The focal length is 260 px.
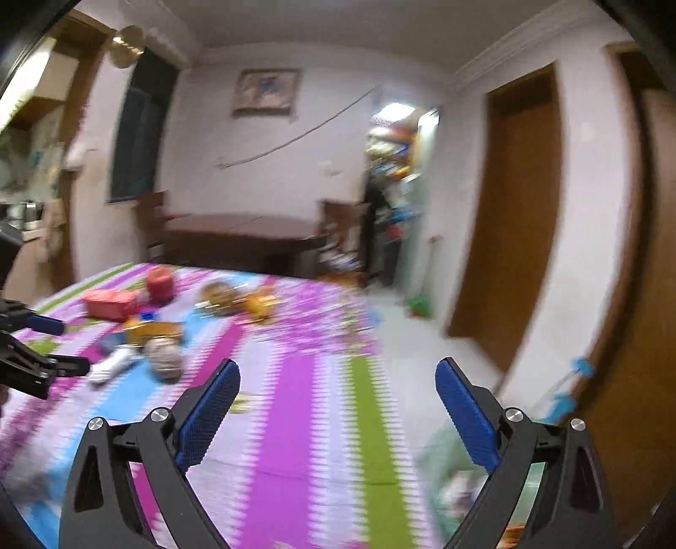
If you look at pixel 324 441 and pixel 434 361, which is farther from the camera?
pixel 434 361

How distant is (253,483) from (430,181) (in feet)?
8.661

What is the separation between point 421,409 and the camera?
49.47 inches

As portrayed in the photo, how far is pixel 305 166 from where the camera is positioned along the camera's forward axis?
2.197m

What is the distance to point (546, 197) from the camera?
1.226m

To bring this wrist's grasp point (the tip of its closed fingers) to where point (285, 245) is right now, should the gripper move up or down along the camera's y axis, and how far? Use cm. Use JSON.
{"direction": "up", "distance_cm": 25.0}

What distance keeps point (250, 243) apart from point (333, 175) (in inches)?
53.62

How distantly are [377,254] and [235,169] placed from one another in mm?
2000

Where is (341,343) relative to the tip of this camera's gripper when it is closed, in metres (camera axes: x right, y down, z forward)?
(0.005, 0.051, 0.280)

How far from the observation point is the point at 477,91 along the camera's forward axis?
1579mm

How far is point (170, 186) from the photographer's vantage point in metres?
2.081

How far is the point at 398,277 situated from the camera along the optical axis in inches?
118.48

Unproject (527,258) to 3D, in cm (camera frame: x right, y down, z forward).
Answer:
(132.5, -20.8, 144.7)

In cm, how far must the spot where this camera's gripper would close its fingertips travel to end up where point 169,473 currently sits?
9.8

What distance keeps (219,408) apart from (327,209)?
2.281 meters

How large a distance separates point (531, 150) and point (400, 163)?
2.399 metres

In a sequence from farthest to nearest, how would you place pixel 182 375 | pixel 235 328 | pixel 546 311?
1. pixel 546 311
2. pixel 235 328
3. pixel 182 375

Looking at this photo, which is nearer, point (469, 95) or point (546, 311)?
point (546, 311)

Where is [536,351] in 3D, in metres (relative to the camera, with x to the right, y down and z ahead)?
(1.080, 0.347, 1.072)

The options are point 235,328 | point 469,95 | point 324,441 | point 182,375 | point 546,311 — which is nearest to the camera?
point 324,441

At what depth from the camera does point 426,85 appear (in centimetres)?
195.3

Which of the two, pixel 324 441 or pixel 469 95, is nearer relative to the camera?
pixel 324 441

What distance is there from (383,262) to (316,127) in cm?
183.5

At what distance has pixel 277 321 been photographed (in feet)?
1.479

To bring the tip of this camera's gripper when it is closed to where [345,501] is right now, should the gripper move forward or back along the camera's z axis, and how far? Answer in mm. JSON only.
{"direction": "forward", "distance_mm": 26}

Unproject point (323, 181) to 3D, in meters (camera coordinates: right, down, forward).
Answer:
(-0.130, -0.982, 2.251)

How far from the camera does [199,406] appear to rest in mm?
74
